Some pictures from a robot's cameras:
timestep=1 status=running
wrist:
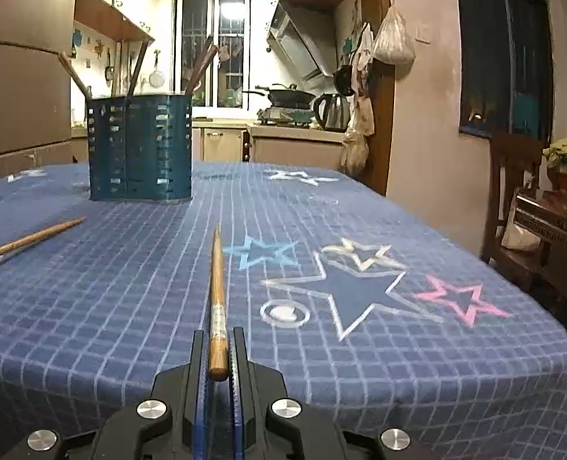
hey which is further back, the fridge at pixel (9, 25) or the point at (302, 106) point at (302, 106)
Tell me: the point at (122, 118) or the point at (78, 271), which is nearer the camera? point at (78, 271)
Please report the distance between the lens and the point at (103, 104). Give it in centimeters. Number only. 39.4
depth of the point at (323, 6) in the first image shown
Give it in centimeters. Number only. 203.8
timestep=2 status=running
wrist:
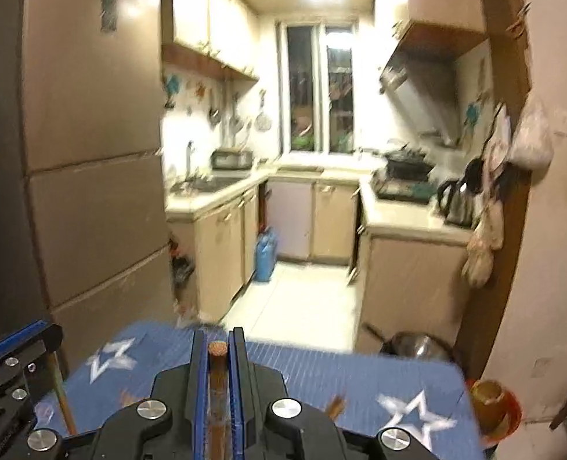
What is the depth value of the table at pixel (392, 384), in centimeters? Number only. 63.0
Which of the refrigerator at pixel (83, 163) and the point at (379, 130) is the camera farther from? point at (379, 130)
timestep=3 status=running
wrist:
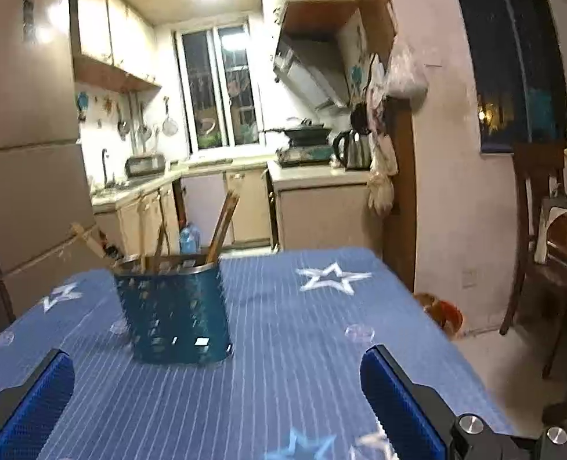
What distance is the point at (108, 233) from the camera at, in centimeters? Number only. 168.9
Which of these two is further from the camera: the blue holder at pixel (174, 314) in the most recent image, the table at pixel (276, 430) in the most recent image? blue holder
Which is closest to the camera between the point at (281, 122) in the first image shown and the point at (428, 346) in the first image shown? point at (428, 346) in the first image shown
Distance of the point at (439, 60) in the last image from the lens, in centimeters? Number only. 130.4
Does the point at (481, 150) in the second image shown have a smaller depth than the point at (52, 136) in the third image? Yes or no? No.
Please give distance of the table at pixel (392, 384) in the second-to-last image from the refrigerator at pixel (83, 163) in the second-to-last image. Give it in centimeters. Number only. 89.3
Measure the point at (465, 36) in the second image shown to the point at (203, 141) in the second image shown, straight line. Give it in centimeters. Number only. 224.2
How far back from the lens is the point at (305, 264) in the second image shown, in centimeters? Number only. 317.9
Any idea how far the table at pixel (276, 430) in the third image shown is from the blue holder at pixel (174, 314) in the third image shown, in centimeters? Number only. 19.2
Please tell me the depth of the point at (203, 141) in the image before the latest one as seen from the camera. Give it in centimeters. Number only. 293.5
